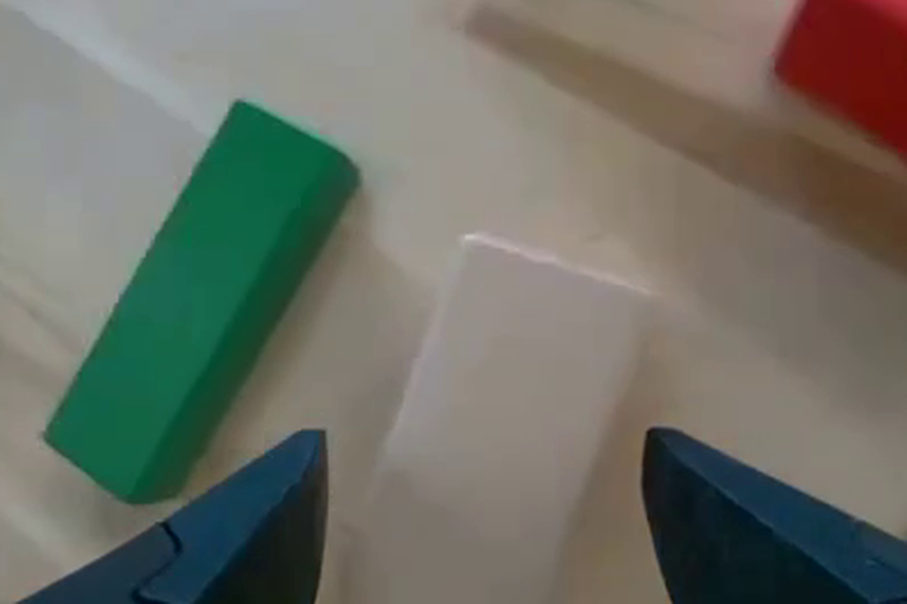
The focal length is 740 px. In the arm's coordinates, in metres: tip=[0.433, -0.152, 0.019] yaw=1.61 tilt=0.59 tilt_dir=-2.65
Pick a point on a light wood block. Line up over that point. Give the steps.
Light wood block: at (507, 450)
Where the gripper would land: (496, 457)
Offset right in the image ≈ 0.002 m
Offset up in the image ≈ 0.001 m
Image right, in the arm's axes = (cos(yaw), sin(yaw)) = (cos(1.61), sin(1.61)) = (-0.039, 0.999)
Image up, in the arm's axes = (-sin(yaw), cos(yaw)) = (-0.999, -0.039)
Move = offset right * image right + offset up * image up = 0.002 * (-0.039, 0.999) + 0.001 * (-0.999, -0.039) = (-0.001, 0.002) m
New position = tip + move = (0.433, -0.152) + (-0.001, 0.002) = (0.432, -0.150) m
Distance to move = sqrt((-0.001)^2 + 0.002^2) = 0.002 m
Lined up before moving (within 0.02 m)? 0.002 < 0.02, so yes
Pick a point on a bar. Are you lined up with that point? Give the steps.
Bar: at (206, 299)
Where the gripper would land: (496, 457)
Offset right in the image ≈ -0.056 m
Offset up in the image ≈ 0.028 m
Image right, in the arm's axes = (cos(yaw), sin(yaw)) = (cos(1.61), sin(1.61)) = (-0.039, 0.999)
Image up, in the arm's axes = (-sin(yaw), cos(yaw)) = (-0.999, -0.039)
Move = offset right * image right + offset up * image up = -0.056 * (-0.039, 0.999) + 0.028 * (-0.999, -0.039) = (-0.026, -0.057) m
New position = tip + move = (0.433, -0.152) + (-0.026, -0.057) = (0.407, -0.209) m
Distance to move = sqrt((-0.026)^2 + (-0.057)^2) = 0.063 m
Lined up (within 0.02 m)? 0.063 >= 0.02, so no
